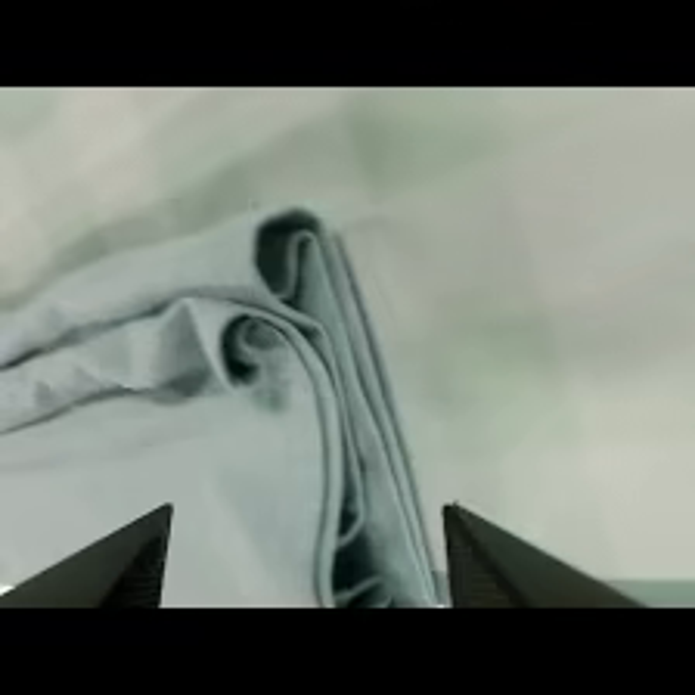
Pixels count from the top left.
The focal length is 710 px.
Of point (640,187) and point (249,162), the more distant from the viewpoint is point (249,162).
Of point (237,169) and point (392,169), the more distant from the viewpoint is point (237,169).
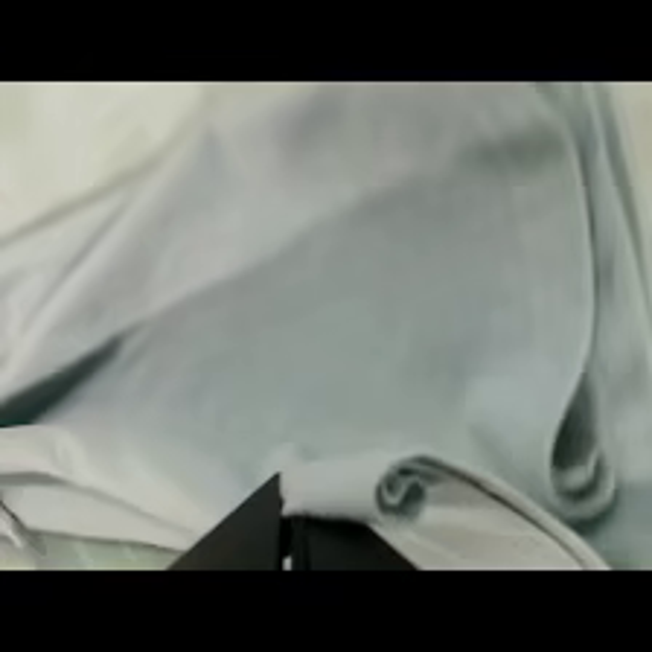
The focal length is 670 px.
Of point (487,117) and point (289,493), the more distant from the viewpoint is point (487,117).
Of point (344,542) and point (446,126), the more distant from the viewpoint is point (446,126).
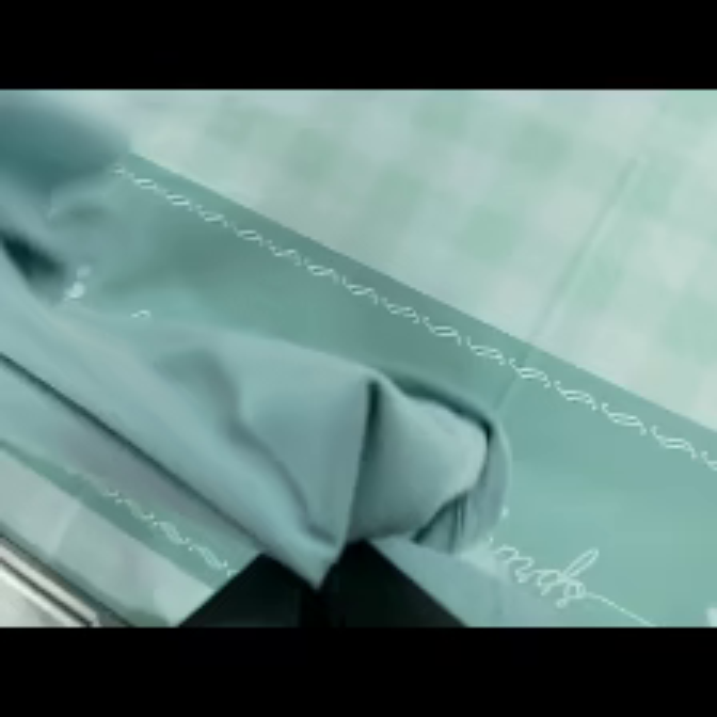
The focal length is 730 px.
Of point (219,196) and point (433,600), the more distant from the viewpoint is point (219,196).
